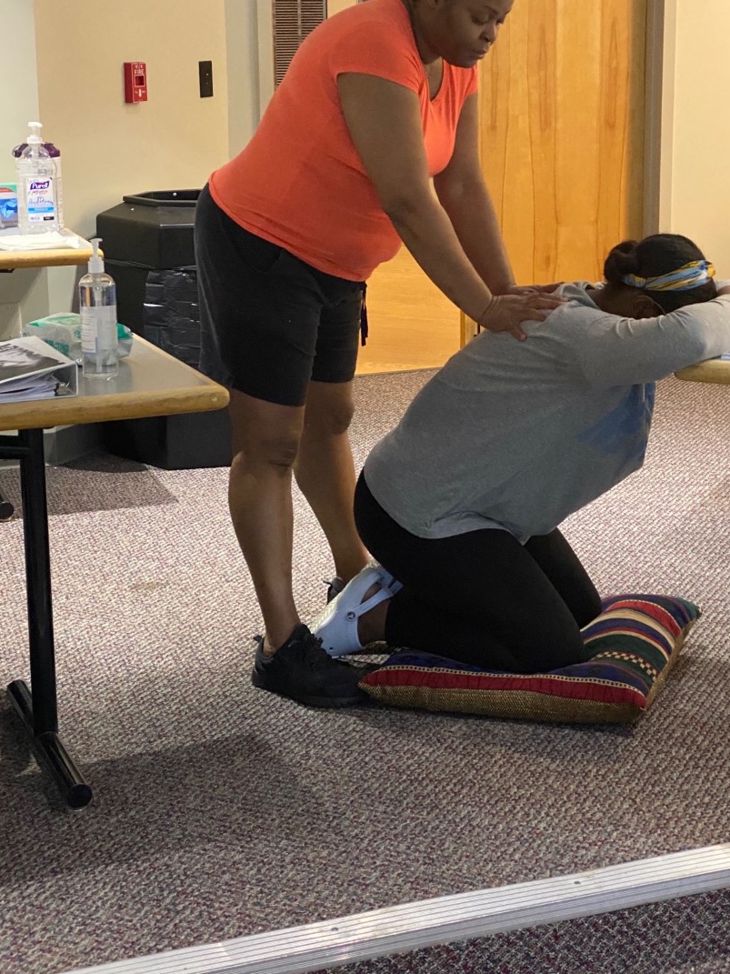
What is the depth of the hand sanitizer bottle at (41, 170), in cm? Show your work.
Edge pixels: (33, 121), (41, 232)
True span ≈ 30.7 cm
Span in pixels = √((41 - 33)² + (232 - 121)²) = 111 px
Focal length ≈ 1350 px
Distance from the camera = focal length × true span / span in pixels = 1350 × 30.7 / 111 = 373.4 cm
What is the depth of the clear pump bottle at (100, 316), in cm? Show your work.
Edge pixels: (95, 239), (101, 376)
True span ≈ 21.6 cm
Span in pixels = √((101 - 95)² + (376 - 239)²) = 137 px
Distance from the camera = focal length × true span / span in pixels = 1350 × 21.6 / 137 = 212.8 cm
